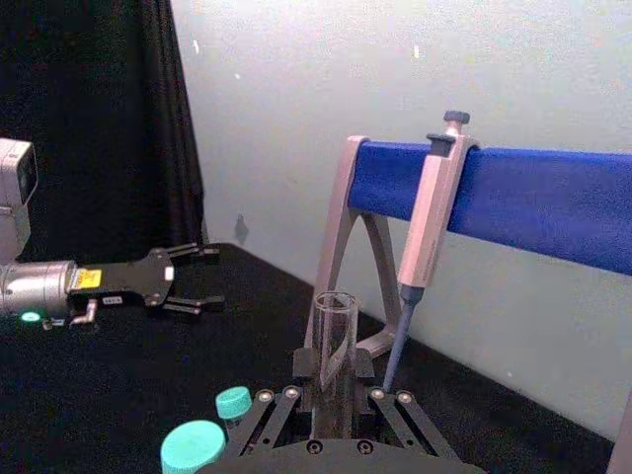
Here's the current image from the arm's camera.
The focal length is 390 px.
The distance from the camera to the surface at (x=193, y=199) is 103 centimetres.
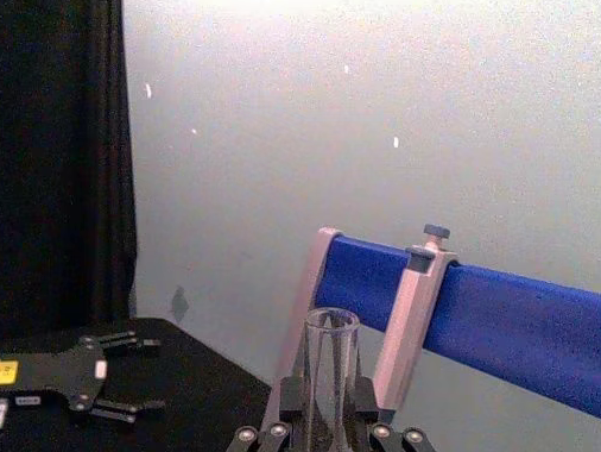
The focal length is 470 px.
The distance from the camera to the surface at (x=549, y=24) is 38 centimetres.
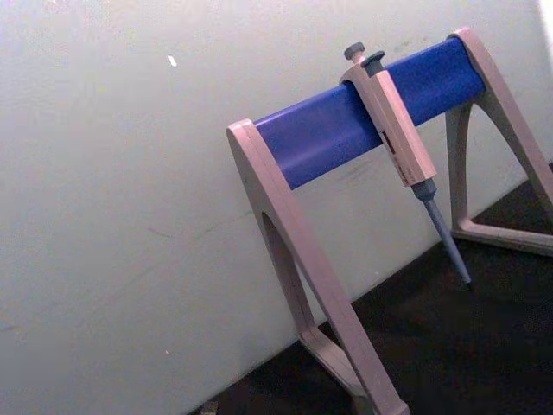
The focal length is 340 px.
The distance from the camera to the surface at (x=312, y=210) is 50 centimetres.
